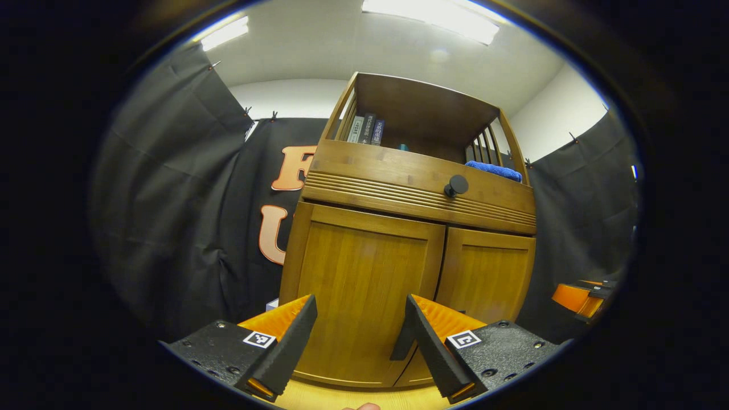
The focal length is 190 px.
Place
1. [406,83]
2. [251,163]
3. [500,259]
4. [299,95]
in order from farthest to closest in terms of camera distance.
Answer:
[299,95]
[251,163]
[406,83]
[500,259]

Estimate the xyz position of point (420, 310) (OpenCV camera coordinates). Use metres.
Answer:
(0.044, 0.089, 0.114)

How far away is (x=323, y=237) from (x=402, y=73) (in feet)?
7.17

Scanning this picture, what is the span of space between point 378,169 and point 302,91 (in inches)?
65.10

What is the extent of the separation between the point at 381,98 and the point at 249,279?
4.004ft

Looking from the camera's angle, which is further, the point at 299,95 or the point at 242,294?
the point at 299,95

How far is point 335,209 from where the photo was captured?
31.2 cm

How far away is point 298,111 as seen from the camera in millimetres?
1165

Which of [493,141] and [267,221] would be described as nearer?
[493,141]

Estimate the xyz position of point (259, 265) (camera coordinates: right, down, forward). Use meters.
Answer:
(-0.554, 0.347, 0.820)

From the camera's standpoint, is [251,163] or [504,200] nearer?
[504,200]

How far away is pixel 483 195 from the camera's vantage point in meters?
0.33

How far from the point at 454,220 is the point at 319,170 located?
0.28m

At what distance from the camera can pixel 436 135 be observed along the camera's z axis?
0.78 meters

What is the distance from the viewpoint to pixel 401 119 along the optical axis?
73.0cm

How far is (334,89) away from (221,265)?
72.11 inches

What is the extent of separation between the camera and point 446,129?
0.72 meters

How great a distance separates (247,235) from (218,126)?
2.408ft

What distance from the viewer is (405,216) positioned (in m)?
0.32

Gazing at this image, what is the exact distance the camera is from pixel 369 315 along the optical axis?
0.879 feet

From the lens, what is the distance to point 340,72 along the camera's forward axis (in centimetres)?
156.7

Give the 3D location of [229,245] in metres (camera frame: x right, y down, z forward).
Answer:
(-0.702, 0.222, 0.752)

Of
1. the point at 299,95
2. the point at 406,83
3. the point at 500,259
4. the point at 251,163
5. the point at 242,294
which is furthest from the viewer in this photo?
the point at 299,95
